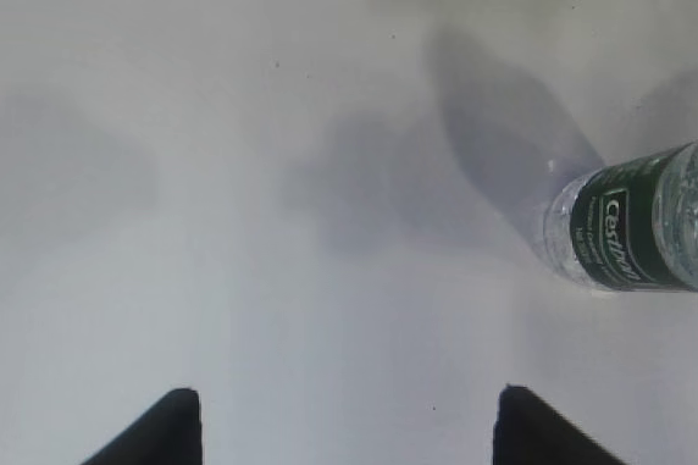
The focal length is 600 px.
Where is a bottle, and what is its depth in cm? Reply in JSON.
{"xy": [640, 225], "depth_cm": 23.3}
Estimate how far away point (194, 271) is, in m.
0.270
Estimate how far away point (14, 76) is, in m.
0.257
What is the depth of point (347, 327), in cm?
28.3
